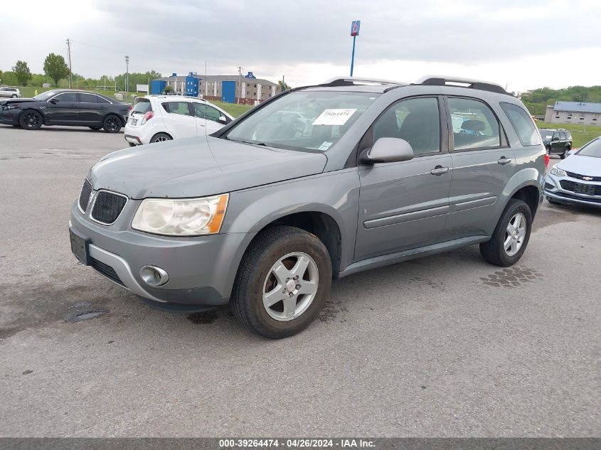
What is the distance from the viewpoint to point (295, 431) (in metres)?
2.50

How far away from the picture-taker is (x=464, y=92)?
4801 millimetres

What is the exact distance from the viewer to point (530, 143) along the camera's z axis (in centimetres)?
536

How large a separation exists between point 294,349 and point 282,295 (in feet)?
1.17

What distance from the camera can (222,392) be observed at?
2.81m

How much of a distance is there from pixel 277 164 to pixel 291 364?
4.16 ft

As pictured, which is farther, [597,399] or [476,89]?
[476,89]

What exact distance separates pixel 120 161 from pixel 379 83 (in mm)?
2434

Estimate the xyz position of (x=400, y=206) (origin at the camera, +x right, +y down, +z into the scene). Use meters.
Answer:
(0.78, -0.14, 4.00)

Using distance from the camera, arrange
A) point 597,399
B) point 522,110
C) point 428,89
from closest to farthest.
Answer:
point 597,399 < point 428,89 < point 522,110

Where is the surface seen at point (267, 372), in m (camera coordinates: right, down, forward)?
(-0.19, 0.87, 3.04)

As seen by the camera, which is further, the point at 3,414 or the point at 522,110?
the point at 522,110

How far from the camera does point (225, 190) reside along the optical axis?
3.08 metres

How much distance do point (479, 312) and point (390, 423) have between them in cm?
182

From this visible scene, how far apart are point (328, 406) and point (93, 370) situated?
1.36 metres

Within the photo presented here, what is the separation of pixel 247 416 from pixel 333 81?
127 inches

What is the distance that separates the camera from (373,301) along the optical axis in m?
4.21

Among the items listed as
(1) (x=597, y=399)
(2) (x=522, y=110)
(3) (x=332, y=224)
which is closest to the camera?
(1) (x=597, y=399)

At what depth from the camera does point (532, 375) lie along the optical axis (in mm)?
3152

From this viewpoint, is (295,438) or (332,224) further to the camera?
(332,224)

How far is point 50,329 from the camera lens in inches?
135

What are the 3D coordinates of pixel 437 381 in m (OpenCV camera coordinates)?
(0.80, 0.91, 3.02)

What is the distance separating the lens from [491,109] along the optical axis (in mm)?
5035
